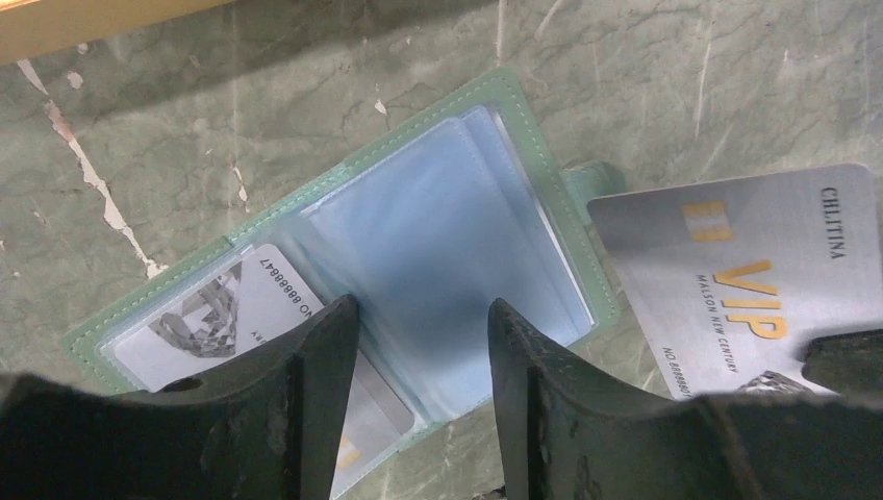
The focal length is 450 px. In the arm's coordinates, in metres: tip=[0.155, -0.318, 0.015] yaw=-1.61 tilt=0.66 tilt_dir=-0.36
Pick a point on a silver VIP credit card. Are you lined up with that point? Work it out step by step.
Silver VIP credit card: pixel (750, 270)
Going straight down, the gripper lands at: (421, 305)
Error right in the image ~ 0.065 m
Error up in the image ~ 0.026 m
Image right, in the arm's axes = (cos(yaw), sin(yaw)) = (cos(-1.61), sin(-1.61)) = (-0.039, -0.999)
Image up, in the arm's axes = (-sin(yaw), cos(yaw)) = (0.999, -0.039)
Move = error right * image right + error up * image up = 0.065 * (-0.039, -0.999) + 0.026 * (0.999, -0.039) = (0.023, -0.066) m
New position = tip + move = (0.155, -0.318) + (0.023, -0.066) = (0.178, -0.384) m
Distance to move = sqrt(0.023**2 + (-0.066)**2) = 0.070 m
Lined up (within 0.02 m)? 0.070 >= 0.02, so no
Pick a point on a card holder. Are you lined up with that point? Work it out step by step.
Card holder: pixel (417, 229)
Going straight down, the gripper lands at: (421, 305)
Error right in the image ~ -0.002 m
Error up in the image ~ 0.026 m
Image right, in the arm's axes = (cos(yaw), sin(yaw)) = (cos(-1.61), sin(-1.61)) = (-0.039, -0.999)
Image up, in the arm's axes = (-sin(yaw), cos(yaw)) = (0.999, -0.039)
Move = error right * image right + error up * image up = -0.002 * (-0.039, -0.999) + 0.026 * (0.999, -0.039) = (0.026, 0.001) m
New position = tip + move = (0.155, -0.318) + (0.026, 0.001) = (0.181, -0.317) m
Distance to move = sqrt(0.026**2 + 0.001**2) = 0.026 m
Lined up (within 0.02 m)? 0.026 >= 0.02, so no
